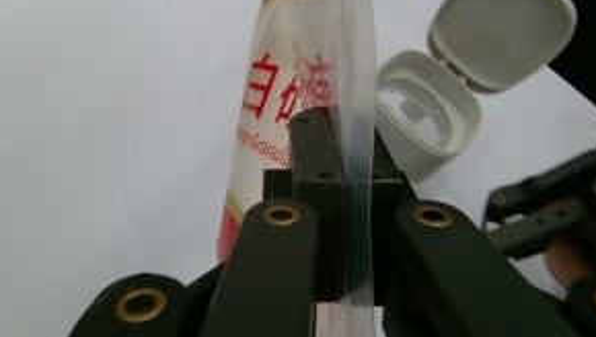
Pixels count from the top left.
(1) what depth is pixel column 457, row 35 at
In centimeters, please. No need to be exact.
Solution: Roughly 30 centimeters
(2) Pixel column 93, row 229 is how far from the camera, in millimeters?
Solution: Roughly 274 millimeters
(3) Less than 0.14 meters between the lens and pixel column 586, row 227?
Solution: Nope
